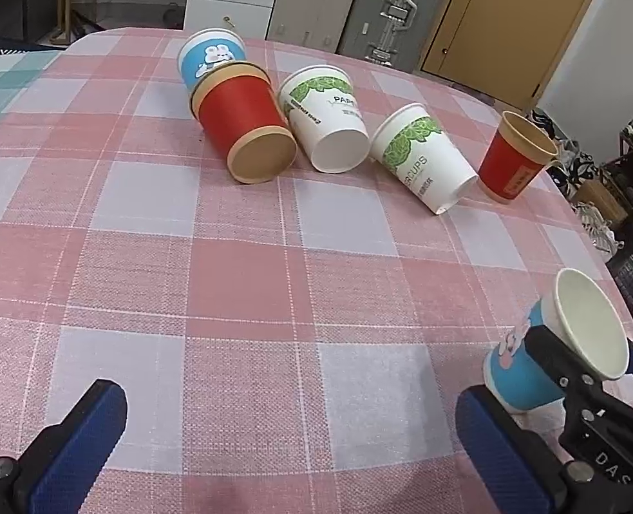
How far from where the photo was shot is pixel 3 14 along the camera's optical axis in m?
1.059

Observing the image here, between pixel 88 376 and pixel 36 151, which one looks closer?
pixel 88 376

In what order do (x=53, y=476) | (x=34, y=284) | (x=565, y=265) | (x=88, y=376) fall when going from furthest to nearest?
(x=565, y=265) → (x=34, y=284) → (x=88, y=376) → (x=53, y=476)

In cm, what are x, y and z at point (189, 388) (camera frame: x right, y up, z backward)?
(-6.6, -6.9, -19.1)

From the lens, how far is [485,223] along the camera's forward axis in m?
0.373

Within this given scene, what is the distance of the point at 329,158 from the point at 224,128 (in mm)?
94

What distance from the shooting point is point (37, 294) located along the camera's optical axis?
0.635 ft

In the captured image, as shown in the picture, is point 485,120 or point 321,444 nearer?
point 321,444

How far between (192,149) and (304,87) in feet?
0.367

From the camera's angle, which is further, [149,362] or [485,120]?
[485,120]

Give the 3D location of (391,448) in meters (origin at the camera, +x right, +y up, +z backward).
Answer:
(0.044, -0.106, -0.200)

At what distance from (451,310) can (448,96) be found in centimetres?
45.3

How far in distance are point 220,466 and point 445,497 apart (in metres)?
0.128

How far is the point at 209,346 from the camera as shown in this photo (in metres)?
0.210

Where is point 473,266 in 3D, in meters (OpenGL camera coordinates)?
(0.136, -0.008, -0.323)

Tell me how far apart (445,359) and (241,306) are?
139 millimetres

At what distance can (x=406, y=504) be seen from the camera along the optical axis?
18.1cm

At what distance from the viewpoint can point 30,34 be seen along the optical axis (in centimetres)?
120.6

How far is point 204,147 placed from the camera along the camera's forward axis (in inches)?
12.77

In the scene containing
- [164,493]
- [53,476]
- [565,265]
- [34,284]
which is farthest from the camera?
[565,265]

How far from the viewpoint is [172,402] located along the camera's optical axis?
18.3 centimetres

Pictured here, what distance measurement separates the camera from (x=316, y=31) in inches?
57.76

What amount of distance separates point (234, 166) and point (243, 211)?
0.035 m
